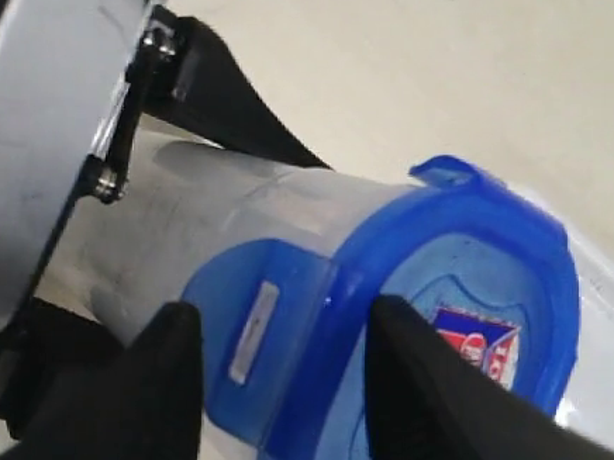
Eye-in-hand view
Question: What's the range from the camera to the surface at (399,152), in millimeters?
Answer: 311 millimeters

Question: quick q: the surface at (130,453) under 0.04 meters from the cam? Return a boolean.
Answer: False

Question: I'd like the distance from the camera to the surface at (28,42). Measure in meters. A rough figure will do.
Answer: 0.10 meters

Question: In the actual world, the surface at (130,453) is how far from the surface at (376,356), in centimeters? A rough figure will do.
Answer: 4 centimeters

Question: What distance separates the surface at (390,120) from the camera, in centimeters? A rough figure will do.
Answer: 31 centimeters

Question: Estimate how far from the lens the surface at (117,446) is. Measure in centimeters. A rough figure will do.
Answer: 7 centimeters

